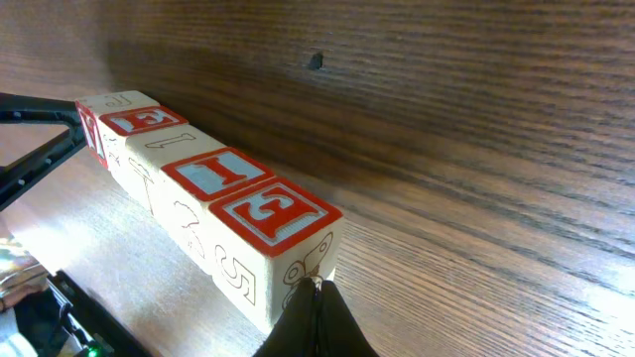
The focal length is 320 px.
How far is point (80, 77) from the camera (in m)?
0.217
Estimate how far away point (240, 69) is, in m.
0.128
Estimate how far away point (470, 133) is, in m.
0.087
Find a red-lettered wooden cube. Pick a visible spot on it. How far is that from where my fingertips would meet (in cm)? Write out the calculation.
Where the fingertips would meet: pixel (313, 295), depth ≈ 9.5 cm
Red-lettered wooden cube: pixel (274, 226), depth ≈ 9.1 cm
Ahead = object depth - fingertip depth = 9.1 - 9.5 = -0.4 cm
Right of the fingertips ≈ -1.1 cm
Down from the fingertips ≈ -2.1 cm
Straight-line distance = √(ahead² + right² + down²) = √((-0.4)² + (-1.1)² + (-2.1)²) = 2.4 cm
